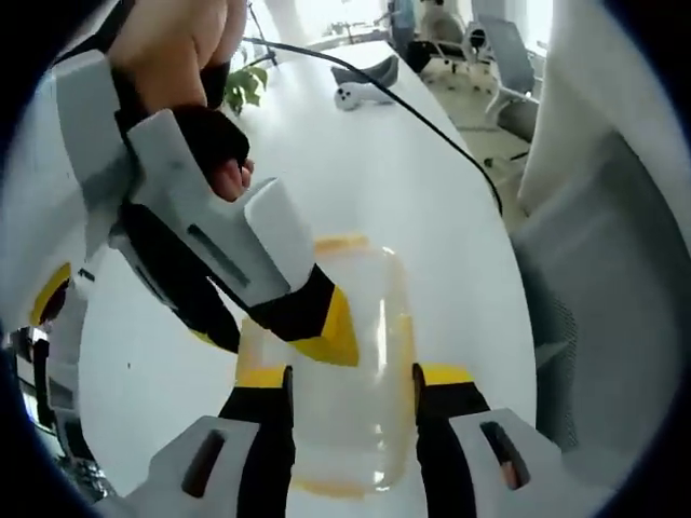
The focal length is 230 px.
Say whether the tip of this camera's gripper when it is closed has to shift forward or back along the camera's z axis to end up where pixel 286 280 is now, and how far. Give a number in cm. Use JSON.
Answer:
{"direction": "back", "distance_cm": 6.0}

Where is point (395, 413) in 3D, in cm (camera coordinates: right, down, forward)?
(3.8, 13.1, 16.0)

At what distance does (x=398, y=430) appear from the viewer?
0.15 metres

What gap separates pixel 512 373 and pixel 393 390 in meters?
0.11

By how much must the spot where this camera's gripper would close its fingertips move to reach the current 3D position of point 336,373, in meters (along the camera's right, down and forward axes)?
(-0.011, 0.052, 0.064)

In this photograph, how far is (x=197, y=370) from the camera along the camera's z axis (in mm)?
213

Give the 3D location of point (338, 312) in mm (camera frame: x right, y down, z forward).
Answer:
(-5, 21, 90)

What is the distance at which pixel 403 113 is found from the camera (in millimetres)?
373

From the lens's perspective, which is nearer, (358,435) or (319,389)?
(358,435)

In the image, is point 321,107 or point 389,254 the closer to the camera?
point 389,254

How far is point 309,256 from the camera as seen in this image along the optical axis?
71 millimetres

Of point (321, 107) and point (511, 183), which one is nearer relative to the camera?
point (321, 107)

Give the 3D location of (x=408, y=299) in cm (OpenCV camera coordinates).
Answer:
(5.4, 3.7, 20.9)

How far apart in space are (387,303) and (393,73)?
1.742ft

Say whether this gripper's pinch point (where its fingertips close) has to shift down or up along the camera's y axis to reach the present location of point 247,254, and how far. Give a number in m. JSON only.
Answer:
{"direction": "up", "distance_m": 0.052}

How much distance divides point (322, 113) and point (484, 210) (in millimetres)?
408

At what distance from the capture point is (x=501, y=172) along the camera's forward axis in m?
1.11

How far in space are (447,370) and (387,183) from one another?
0.25 m

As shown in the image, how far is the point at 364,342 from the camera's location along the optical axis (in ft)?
0.65

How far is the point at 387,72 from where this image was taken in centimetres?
41.3

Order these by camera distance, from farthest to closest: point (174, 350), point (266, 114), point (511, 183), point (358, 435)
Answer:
point (511, 183) → point (266, 114) → point (174, 350) → point (358, 435)

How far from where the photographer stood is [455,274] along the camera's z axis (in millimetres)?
209

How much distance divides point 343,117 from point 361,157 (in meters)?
0.16

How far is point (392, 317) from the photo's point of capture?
204 millimetres

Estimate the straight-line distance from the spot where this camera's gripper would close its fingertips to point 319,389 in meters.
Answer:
0.09

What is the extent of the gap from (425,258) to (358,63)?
0.81 meters

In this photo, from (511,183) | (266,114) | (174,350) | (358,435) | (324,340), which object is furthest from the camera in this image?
(511,183)
